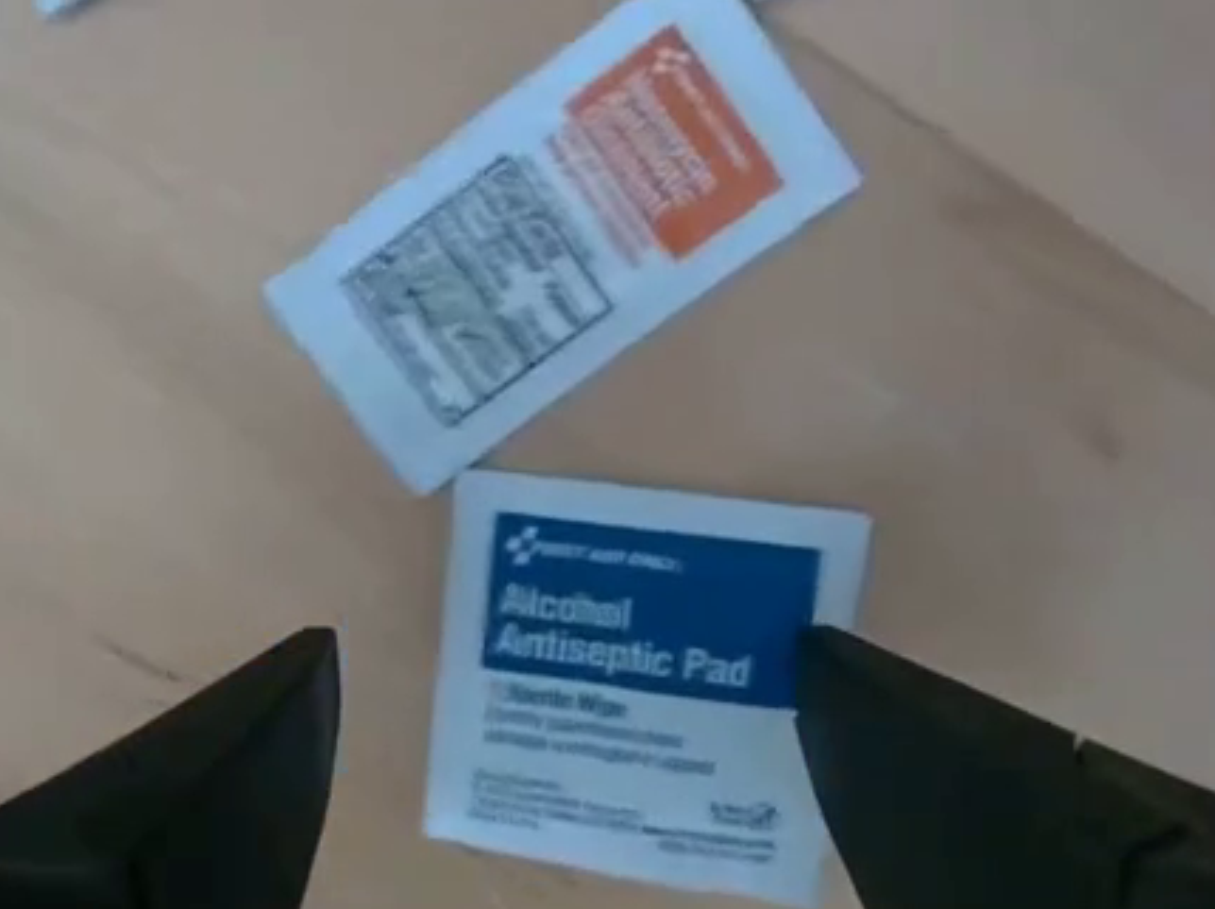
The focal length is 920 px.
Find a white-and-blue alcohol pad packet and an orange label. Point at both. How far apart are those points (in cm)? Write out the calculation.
White-and-blue alcohol pad packet: pixel (641, 692), depth ≈ 11.6 cm
Orange label: pixel (672, 140), depth ≈ 10.5 cm
Difference in the image plane ≈ 6.5 cm
Depth difference = 11.6 − 10.5 = 1.1 cm
Total distance = √(difference in the image plane² + depth difference²) = √(6.5² + 1.1²) = 6.6 cm
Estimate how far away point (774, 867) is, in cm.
11.8
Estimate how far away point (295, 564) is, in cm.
11.8
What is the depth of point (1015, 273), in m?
0.104
